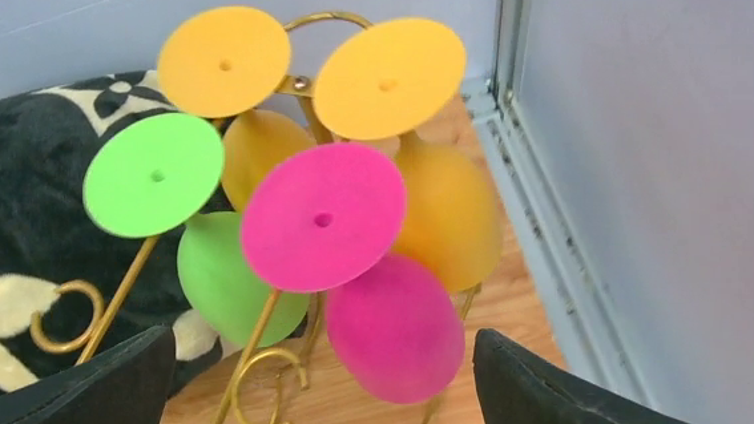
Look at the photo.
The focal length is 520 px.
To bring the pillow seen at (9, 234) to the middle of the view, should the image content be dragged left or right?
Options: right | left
right
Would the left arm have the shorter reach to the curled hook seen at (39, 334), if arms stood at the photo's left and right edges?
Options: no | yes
yes
